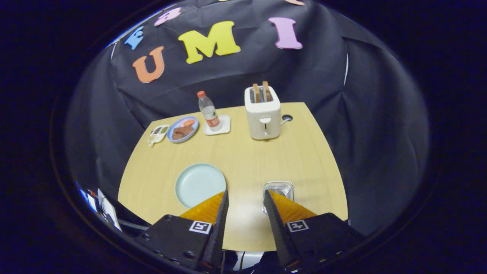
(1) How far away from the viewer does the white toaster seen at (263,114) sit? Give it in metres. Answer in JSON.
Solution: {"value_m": 0.395}
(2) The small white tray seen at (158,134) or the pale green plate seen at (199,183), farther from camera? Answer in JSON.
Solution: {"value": "small white tray"}
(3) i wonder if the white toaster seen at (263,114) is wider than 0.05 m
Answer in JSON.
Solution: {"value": true}
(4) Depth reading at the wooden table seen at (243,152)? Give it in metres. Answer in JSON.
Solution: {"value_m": 0.480}
